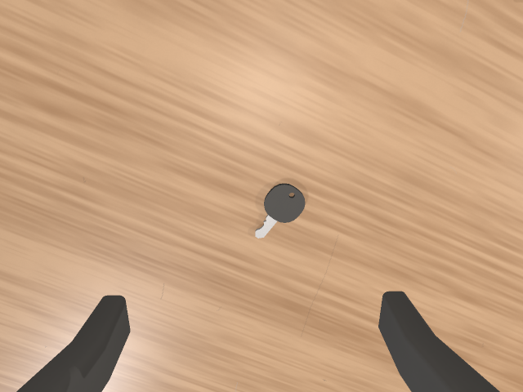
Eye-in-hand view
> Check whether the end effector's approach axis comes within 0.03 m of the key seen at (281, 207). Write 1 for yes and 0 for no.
1
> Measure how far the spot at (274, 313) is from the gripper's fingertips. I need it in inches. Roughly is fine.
5 in.
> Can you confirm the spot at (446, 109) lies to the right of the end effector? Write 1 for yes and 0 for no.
1
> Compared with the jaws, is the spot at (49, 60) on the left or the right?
Left.
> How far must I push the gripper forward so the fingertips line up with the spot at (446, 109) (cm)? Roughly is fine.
11 cm.
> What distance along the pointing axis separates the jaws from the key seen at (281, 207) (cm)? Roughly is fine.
11 cm.
